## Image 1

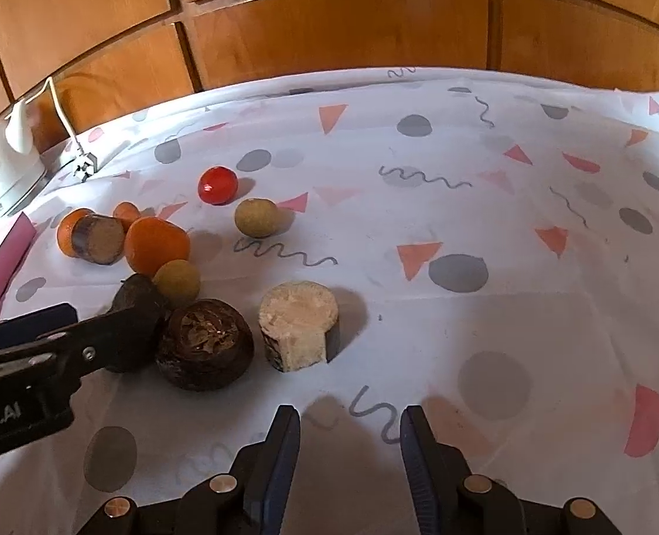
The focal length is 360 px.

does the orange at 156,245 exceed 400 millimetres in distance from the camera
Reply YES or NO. NO
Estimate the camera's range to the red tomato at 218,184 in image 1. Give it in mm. The depth is 245 millimetres.
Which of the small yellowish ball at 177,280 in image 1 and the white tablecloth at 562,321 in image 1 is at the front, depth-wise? It's the white tablecloth.
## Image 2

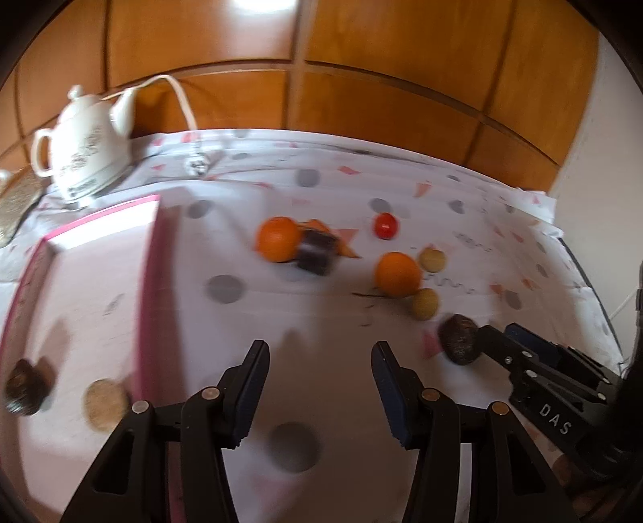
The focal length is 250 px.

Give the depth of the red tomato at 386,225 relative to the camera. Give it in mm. Depth: 244 millimetres.
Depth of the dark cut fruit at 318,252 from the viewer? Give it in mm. I'd say 183 millimetres.
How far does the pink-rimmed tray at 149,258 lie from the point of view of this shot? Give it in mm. Around 154 millimetres.
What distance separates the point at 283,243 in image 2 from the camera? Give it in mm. The point at 283,243 in image 2 sits about 186 millimetres away.
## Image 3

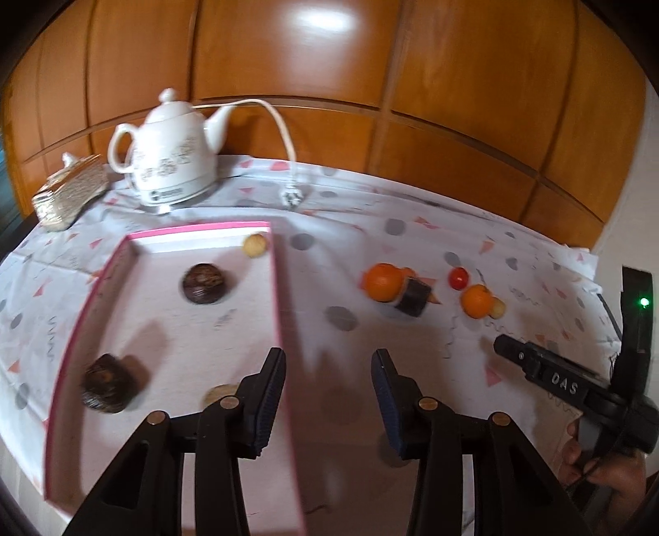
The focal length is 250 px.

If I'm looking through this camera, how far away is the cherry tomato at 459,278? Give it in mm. I'd say 281 millimetres.
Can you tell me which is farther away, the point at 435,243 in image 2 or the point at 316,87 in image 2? The point at 316,87 in image 2 lies farther out.
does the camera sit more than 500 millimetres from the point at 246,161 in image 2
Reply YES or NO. NO
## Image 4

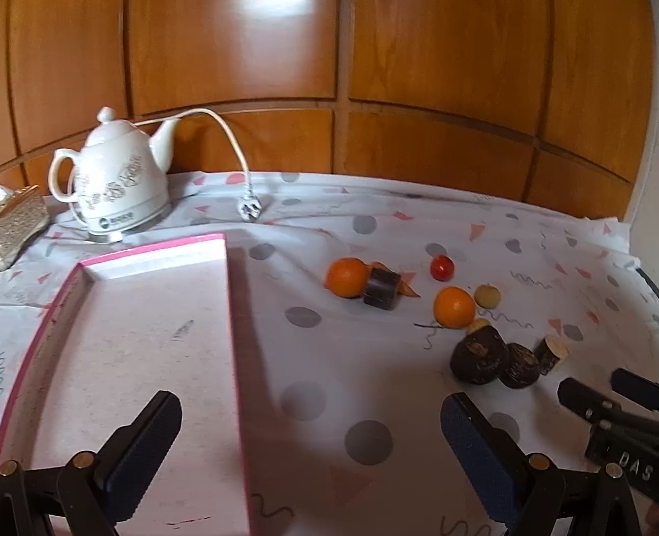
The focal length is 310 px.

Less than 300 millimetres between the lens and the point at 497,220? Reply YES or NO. NO
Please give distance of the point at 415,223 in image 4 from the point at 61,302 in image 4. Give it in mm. Looks like 425 millimetres.
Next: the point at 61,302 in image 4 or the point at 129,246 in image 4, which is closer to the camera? I'd say the point at 61,302 in image 4.
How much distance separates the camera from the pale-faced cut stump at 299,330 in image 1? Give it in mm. About 132 millimetres.
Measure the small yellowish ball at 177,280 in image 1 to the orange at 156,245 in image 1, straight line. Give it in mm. Straight line: 28 millimetres.
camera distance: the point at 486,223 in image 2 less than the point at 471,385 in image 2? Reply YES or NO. NO
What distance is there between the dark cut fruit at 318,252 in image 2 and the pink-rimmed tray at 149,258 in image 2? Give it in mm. Around 130 millimetres.
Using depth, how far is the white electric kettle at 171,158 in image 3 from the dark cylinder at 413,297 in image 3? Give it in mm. It's about 363 millimetres.
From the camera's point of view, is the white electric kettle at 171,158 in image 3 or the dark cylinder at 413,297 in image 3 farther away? The farther one is the white electric kettle.
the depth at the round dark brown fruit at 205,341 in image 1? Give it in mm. That's 138 millimetres.
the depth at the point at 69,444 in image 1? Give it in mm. About 123 millimetres from the camera.
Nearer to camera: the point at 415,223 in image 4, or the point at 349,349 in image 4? Should be the point at 349,349 in image 4.
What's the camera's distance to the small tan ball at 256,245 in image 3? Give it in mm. Roughly 258 millimetres from the viewpoint.
